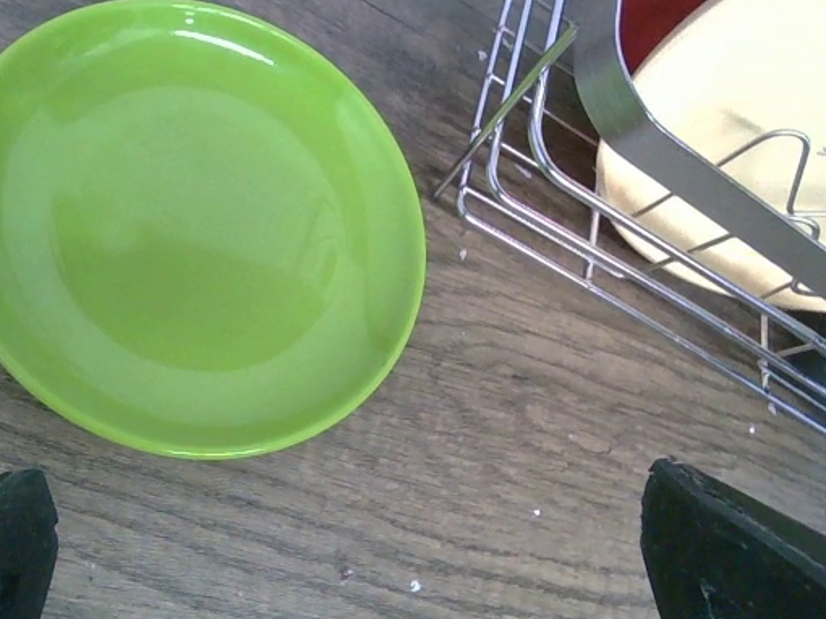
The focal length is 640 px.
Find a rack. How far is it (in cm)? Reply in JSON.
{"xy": [522, 179], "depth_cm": 28.8}
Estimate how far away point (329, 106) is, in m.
0.234
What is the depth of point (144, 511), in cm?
18.1
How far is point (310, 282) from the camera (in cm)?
22.2
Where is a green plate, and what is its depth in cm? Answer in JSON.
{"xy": [180, 221], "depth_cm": 21.1}
